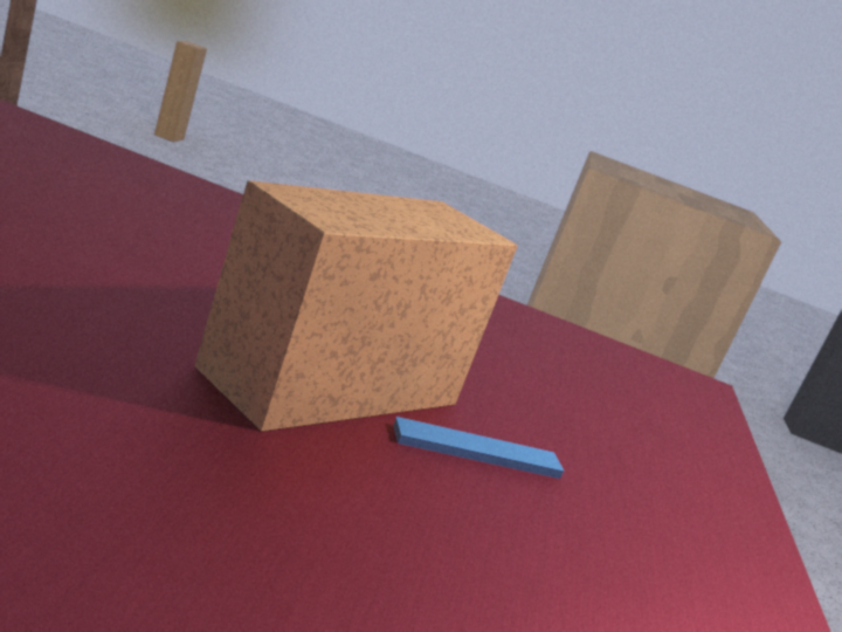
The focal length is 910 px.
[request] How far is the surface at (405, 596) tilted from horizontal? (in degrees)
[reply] 0 degrees.
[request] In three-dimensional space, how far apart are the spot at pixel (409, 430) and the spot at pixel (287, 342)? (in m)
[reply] 0.109 m.
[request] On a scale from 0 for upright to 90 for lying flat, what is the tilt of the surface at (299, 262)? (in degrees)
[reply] 0 degrees.
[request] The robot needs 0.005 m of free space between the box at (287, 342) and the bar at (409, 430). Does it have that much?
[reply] Yes.
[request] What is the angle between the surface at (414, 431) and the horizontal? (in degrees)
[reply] 1 degree.
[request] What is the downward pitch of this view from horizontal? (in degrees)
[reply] 19 degrees.
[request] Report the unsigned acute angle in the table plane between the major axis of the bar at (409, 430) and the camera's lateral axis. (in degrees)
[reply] 10 degrees.
